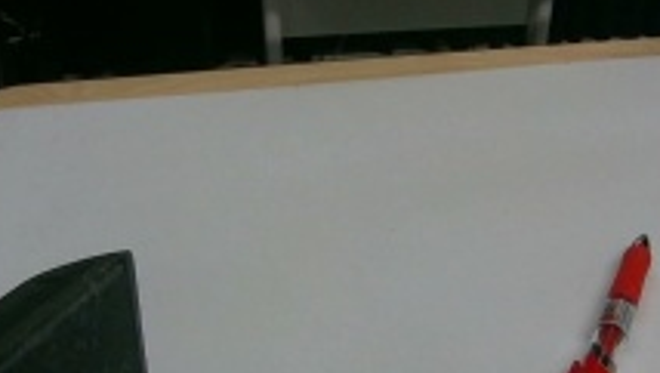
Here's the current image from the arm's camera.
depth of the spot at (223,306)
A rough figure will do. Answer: around 26 centimetres
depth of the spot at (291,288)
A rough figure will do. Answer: around 27 centimetres
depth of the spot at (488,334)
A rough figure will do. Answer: around 24 centimetres
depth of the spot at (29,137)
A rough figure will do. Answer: around 39 centimetres
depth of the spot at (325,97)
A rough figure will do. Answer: around 44 centimetres
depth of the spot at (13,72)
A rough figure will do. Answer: around 142 centimetres
